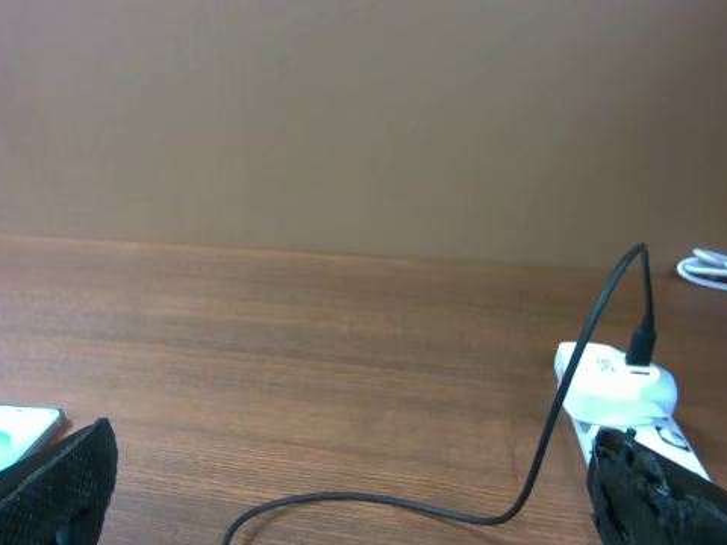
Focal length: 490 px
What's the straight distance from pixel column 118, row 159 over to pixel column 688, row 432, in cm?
67.2
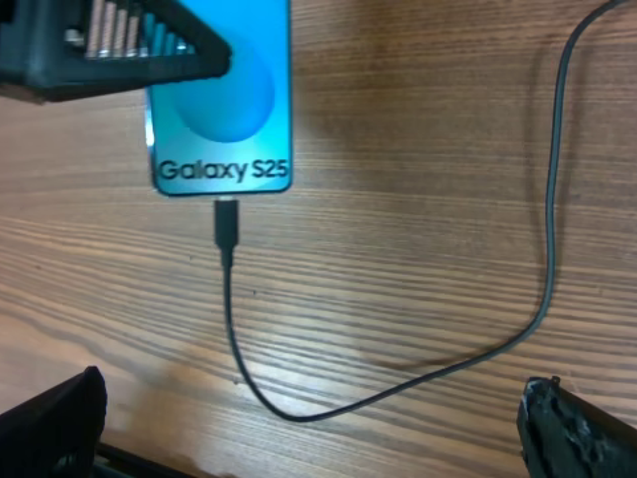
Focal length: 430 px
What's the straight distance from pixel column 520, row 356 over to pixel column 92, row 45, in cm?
27.7
